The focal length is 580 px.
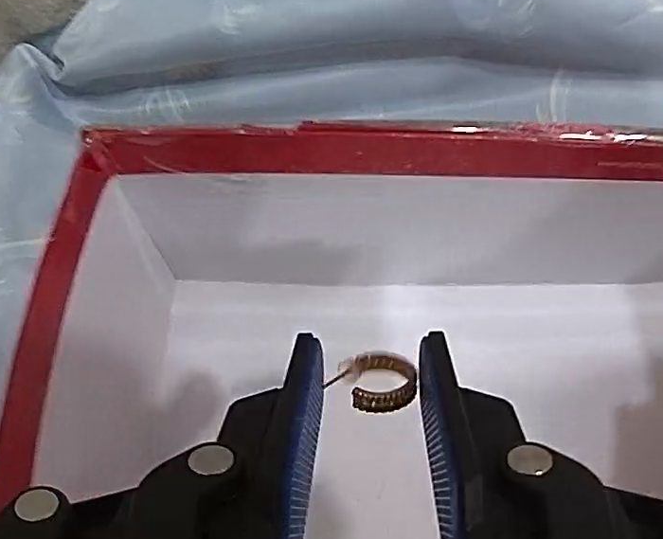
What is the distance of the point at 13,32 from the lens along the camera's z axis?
0.26 m

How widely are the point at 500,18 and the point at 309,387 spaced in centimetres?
16.3

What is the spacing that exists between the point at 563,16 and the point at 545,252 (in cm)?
9.2

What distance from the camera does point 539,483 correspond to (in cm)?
7.1

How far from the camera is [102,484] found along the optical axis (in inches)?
6.32

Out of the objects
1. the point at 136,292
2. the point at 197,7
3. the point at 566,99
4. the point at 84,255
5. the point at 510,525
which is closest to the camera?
the point at 510,525

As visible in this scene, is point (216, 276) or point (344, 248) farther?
point (216, 276)

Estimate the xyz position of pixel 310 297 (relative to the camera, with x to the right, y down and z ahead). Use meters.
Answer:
(-0.008, 0.011, 0.222)

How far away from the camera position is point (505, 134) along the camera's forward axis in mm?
146

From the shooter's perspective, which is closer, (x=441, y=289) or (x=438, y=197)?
(x=438, y=197)

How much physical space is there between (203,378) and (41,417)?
8.4 cm

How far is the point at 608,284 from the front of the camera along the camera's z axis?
0.713 feet

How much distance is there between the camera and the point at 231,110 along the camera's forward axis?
245 millimetres

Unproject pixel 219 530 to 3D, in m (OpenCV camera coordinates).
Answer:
(-0.015, 0.035, 0.072)

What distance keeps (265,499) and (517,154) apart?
114 millimetres

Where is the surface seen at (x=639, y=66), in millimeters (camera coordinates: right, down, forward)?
(133, -84, 214)

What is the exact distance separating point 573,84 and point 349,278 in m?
0.13

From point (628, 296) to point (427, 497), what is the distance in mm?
113

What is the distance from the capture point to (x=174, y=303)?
22.3 centimetres

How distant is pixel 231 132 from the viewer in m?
0.15

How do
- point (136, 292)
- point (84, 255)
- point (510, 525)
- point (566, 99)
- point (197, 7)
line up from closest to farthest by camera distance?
point (510, 525) → point (84, 255) → point (136, 292) → point (197, 7) → point (566, 99)

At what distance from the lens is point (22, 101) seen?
0.24 metres

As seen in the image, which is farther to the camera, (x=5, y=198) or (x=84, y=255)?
(x=5, y=198)
